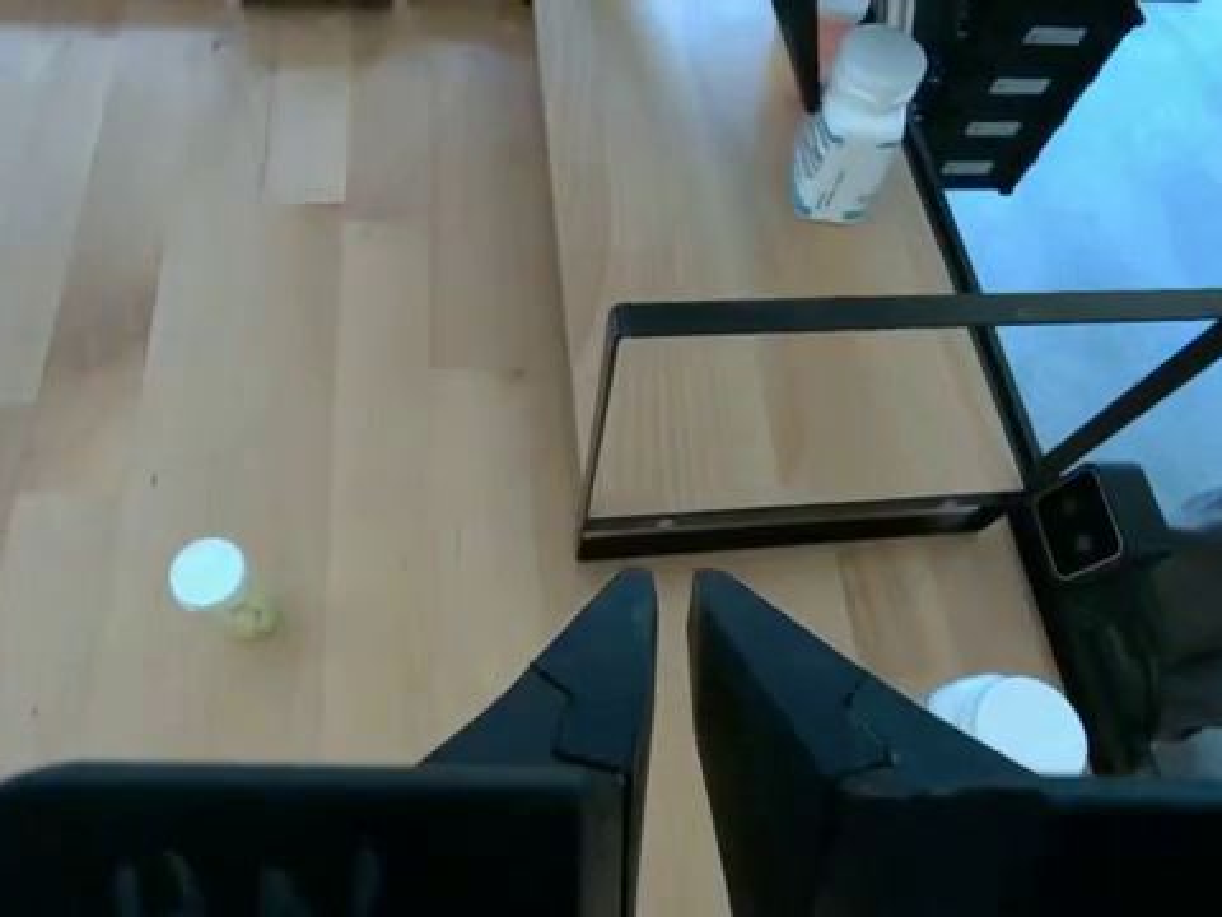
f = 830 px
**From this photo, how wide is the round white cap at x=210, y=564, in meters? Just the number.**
0.029

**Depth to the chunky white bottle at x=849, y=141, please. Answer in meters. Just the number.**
0.385

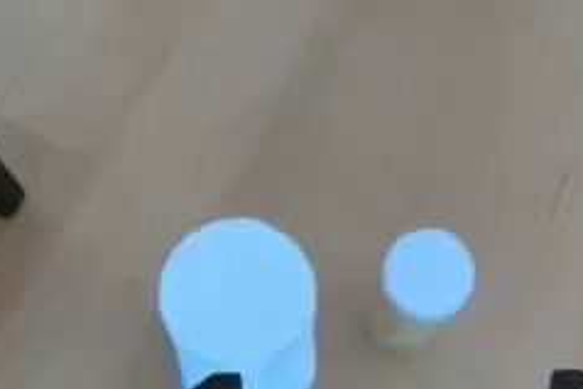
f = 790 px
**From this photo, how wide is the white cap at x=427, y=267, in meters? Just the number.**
0.026

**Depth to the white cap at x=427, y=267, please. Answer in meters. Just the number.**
0.228

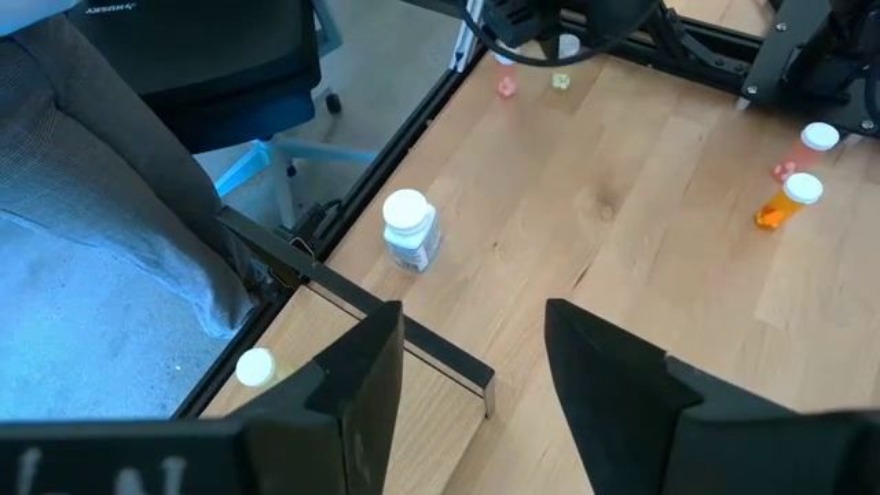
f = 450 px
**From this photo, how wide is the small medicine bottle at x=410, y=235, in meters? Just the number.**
0.050

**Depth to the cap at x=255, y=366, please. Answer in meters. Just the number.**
0.312

